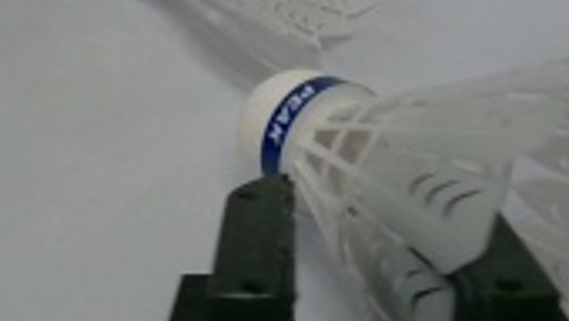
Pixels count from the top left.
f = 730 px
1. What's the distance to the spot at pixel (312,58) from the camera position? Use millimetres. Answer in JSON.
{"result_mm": 173}
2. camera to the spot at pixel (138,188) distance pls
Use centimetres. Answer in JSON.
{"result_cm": 16.0}
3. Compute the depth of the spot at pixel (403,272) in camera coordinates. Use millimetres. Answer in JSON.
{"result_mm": 90}
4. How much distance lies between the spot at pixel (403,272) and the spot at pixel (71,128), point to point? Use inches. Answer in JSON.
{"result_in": 4.3}
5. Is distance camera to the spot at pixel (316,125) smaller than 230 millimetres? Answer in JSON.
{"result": true}
